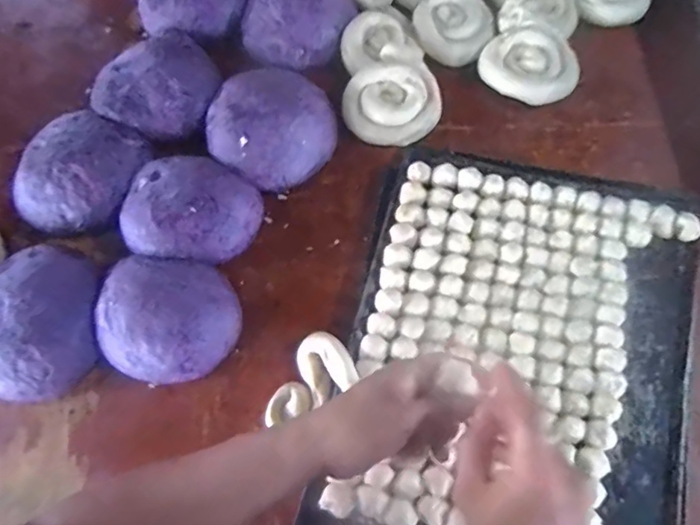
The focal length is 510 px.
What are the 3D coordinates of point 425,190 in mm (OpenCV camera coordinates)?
(87, -82, 588)

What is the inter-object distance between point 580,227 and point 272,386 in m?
0.38

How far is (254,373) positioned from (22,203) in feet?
1.16

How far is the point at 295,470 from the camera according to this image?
0.35m

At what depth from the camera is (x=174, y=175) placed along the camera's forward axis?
0.60 meters

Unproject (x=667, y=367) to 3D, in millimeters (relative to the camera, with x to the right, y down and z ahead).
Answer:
(316, 104, 510)

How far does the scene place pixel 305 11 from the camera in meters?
0.68

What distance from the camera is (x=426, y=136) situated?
0.65m

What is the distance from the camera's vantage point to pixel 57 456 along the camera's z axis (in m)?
0.56

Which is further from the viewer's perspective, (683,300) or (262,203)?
(262,203)

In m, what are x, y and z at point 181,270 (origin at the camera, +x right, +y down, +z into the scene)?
(-0.185, 0.009, 0.564)

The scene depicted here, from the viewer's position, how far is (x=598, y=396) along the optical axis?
1.602 ft

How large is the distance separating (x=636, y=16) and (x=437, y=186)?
0.37 m

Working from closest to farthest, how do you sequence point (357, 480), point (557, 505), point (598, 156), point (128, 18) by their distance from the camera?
point (557, 505) → point (357, 480) → point (598, 156) → point (128, 18)

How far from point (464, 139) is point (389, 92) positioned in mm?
111

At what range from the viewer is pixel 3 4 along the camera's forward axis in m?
0.90

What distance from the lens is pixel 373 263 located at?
1.876 feet

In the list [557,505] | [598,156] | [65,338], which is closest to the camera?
[557,505]

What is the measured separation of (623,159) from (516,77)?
0.17 m

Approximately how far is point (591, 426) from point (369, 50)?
1.705 feet

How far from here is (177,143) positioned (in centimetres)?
66.9

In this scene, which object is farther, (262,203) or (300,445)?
(262,203)

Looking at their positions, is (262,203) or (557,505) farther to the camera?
(262,203)
